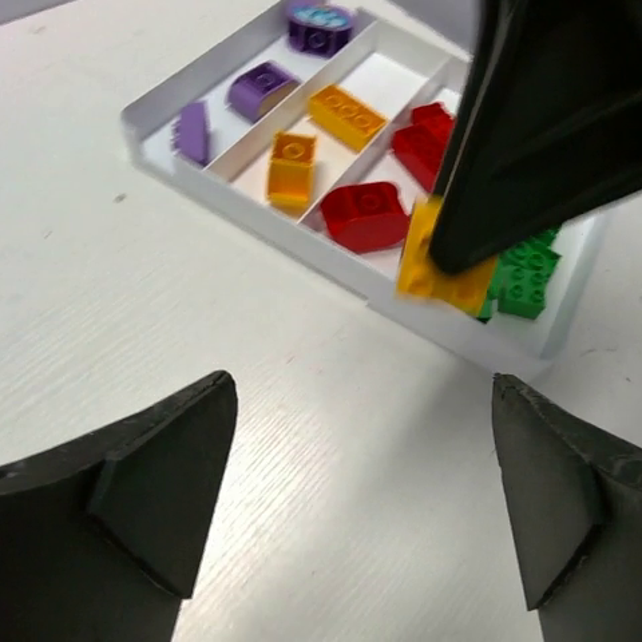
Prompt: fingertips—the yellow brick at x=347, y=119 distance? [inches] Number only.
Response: 14.0

